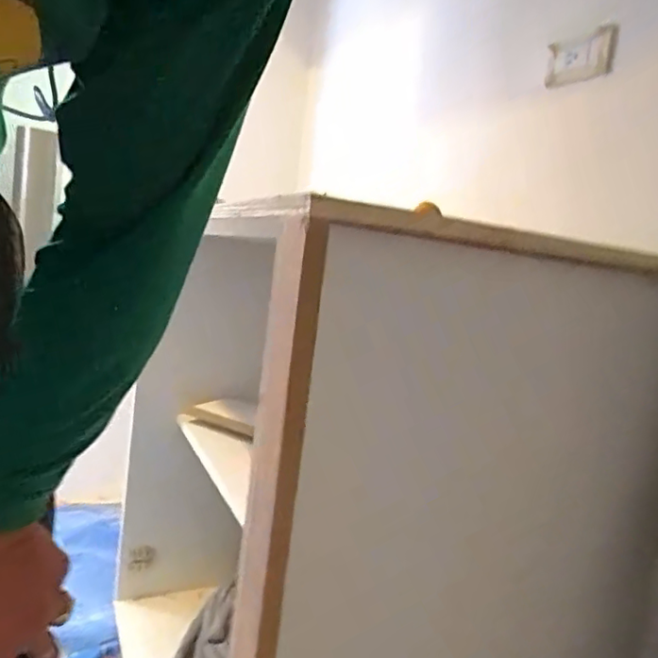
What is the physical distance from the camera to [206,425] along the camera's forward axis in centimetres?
106.7

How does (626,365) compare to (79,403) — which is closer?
(79,403)

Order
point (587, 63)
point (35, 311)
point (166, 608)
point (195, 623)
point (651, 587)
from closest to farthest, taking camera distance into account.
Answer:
point (35, 311)
point (651, 587)
point (587, 63)
point (195, 623)
point (166, 608)

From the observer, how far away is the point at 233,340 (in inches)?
46.94

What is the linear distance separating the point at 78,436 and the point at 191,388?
2.606 ft

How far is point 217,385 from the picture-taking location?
1.185 meters

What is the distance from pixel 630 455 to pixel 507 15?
31.95 inches

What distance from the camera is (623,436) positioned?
706 mm

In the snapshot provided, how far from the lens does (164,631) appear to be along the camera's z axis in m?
1.058

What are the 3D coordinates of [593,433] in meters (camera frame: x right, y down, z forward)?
(0.337, 0.134, 0.731)

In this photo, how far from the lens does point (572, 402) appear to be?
0.749m

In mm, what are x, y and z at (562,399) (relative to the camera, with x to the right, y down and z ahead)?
(310, 94, 761)

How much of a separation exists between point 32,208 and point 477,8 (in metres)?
0.945

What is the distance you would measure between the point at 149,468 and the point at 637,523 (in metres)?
0.885

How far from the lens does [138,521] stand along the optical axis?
114.4cm

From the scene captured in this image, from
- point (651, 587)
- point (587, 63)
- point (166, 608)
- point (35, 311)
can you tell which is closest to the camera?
point (35, 311)

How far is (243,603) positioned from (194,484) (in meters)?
0.727

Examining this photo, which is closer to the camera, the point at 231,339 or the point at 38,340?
the point at 38,340

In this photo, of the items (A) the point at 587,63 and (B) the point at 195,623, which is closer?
(A) the point at 587,63

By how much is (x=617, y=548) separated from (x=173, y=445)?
2.734 ft

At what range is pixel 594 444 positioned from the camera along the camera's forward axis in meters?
0.732

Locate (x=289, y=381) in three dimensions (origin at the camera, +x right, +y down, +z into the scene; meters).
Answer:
(-0.030, 0.040, 0.435)

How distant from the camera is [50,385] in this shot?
0.405 m
